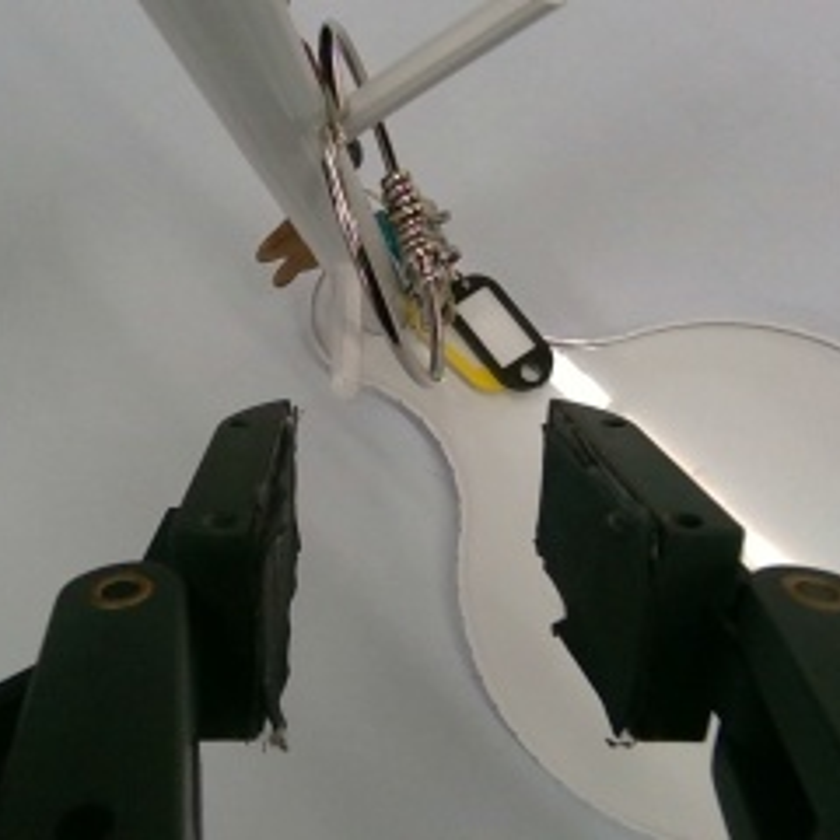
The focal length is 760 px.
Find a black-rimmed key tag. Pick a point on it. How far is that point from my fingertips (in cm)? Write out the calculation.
Where the fingertips would meet: at (416, 463), depth ≈ 11.2 cm
Black-rimmed key tag: at (509, 344), depth ≈ 26.8 cm
Forward = object depth − fingertip depth = 26.8 − 11.2 = 15.6 cm
Right of the fingertips ≈ 4.5 cm
Down from the fingertips ≈ -3.3 cm
Distance = √(forward² + right² + down²) = √(15.6² + 4.5² + (-3.3)²) = 16.6 cm
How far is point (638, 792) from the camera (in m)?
0.238
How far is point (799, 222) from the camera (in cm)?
26.5
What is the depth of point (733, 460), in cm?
25.0
